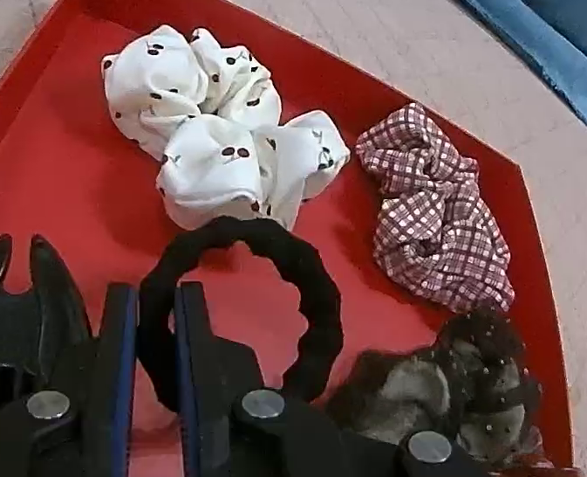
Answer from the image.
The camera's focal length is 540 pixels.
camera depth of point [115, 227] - 16 centimeters.
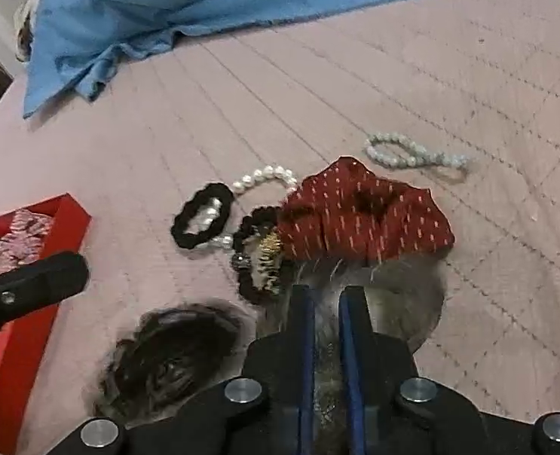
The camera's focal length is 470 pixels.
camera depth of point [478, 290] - 21 centimeters.
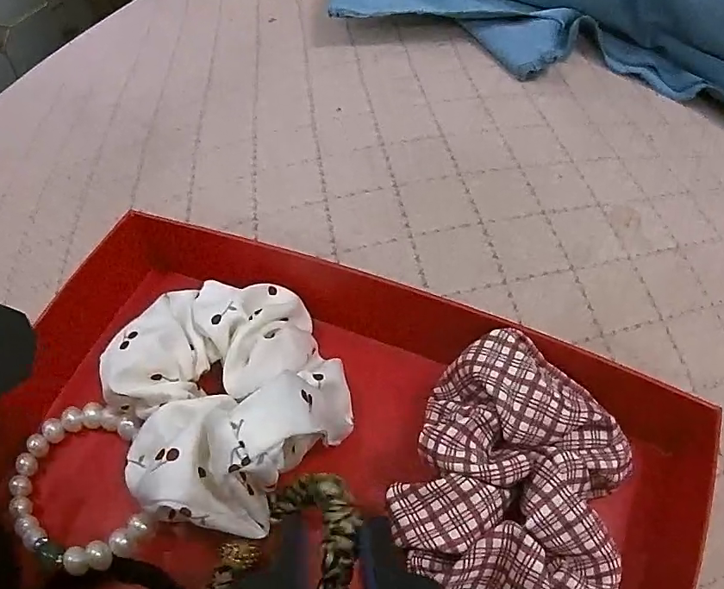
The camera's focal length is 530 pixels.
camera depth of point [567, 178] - 26 centimeters.
